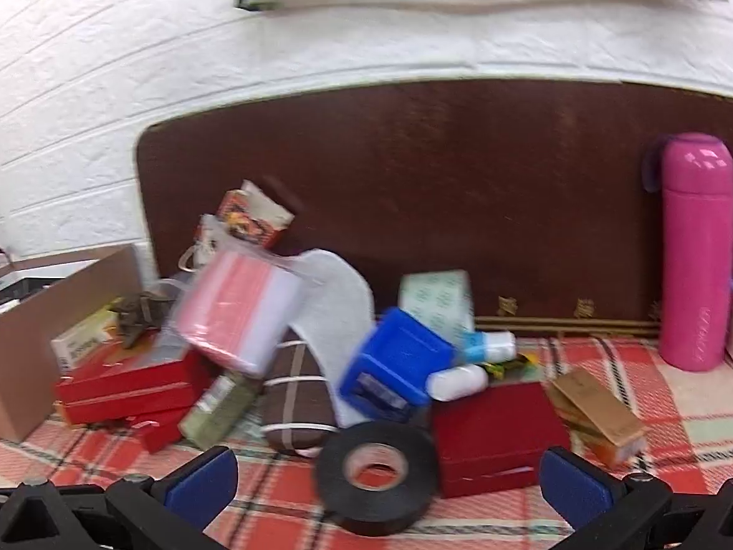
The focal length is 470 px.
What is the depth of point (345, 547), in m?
0.242
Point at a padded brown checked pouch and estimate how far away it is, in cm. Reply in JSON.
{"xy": [295, 398], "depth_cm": 32.3}
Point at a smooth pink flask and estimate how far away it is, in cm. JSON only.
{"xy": [696, 250], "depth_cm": 30.8}
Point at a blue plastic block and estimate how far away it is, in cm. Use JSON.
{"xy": [398, 372], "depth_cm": 28.1}
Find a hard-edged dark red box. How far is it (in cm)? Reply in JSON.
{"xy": [493, 442], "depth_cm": 26.7}
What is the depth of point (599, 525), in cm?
7.0
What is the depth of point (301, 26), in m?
0.369
